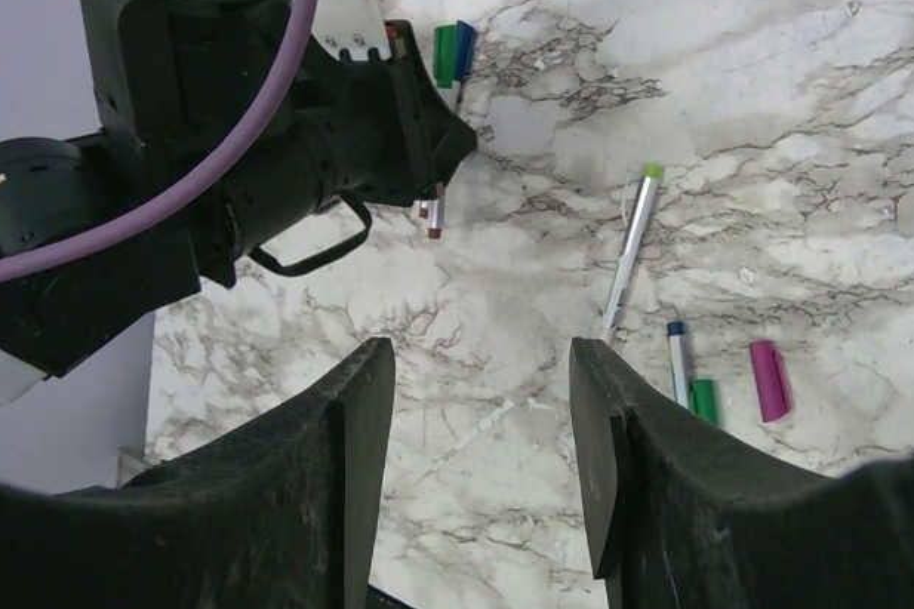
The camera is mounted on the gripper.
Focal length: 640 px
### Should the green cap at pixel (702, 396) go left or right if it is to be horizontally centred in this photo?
Left.

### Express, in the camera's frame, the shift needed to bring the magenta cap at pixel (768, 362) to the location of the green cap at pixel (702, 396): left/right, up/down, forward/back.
Left: 0.029 meters / down: 0.021 meters / forward: 0.018 meters.

